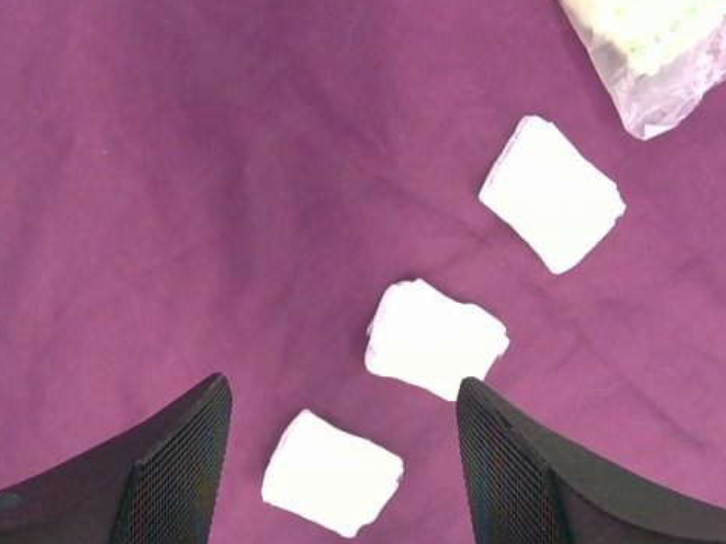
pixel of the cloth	x=77, y=165
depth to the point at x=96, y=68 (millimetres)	256
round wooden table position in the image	round wooden table not visible
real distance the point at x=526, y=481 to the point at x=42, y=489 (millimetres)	69
